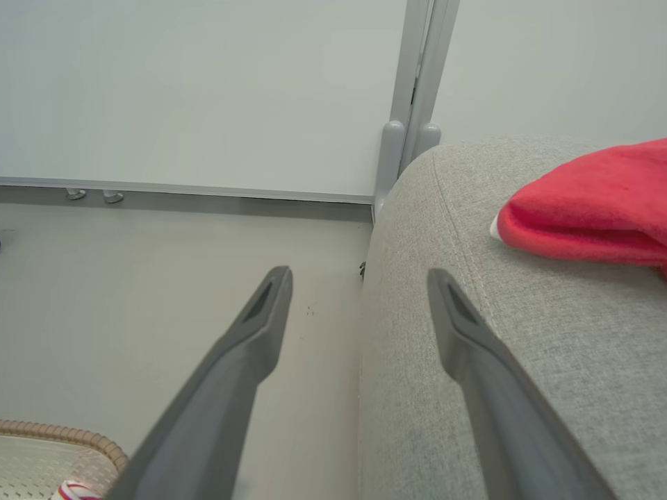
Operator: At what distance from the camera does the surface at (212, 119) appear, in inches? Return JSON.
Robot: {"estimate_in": 24}
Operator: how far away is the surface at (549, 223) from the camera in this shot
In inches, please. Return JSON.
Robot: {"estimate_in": 6}
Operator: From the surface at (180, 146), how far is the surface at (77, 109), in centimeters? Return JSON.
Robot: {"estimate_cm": 18}
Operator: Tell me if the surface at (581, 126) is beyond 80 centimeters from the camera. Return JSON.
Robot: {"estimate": false}
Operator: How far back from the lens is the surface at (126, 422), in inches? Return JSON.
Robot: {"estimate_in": 17}
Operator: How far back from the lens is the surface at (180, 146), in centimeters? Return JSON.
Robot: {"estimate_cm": 64}
